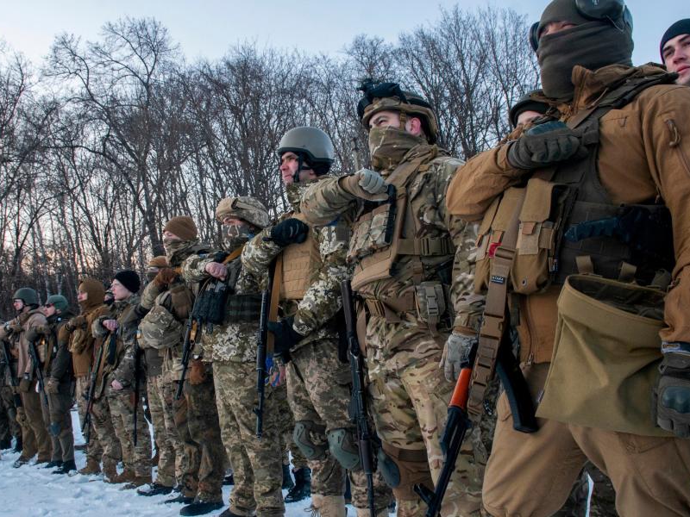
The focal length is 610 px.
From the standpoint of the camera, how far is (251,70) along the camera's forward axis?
17399 mm

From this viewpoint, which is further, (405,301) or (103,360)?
(103,360)

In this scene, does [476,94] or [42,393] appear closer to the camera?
[42,393]

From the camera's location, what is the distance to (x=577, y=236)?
182 cm

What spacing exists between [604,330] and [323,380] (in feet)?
7.59

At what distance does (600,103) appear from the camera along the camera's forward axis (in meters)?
1.96

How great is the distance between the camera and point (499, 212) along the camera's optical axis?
83.1 inches

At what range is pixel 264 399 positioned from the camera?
442 centimetres

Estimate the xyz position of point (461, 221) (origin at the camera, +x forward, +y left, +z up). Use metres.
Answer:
(2.72, -0.51, 0.16)

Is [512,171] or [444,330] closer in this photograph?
[512,171]

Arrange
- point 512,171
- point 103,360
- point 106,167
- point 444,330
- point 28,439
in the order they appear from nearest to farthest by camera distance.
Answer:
point 512,171
point 444,330
point 103,360
point 28,439
point 106,167

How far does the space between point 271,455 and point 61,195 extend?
71.6 feet

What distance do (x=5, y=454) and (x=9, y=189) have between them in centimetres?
1395

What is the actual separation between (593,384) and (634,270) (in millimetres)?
363

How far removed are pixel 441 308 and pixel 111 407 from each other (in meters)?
5.67

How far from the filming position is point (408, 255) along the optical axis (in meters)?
2.86

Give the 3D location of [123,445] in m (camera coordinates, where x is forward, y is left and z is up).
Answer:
(7.09, 2.62, -2.21)

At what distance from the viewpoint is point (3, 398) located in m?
10.2

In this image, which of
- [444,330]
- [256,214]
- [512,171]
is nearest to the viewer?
[512,171]

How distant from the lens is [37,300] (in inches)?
400

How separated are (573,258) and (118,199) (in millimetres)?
23434

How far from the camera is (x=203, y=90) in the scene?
57.1ft

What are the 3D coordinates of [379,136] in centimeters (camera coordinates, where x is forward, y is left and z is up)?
(321, -18, 64)
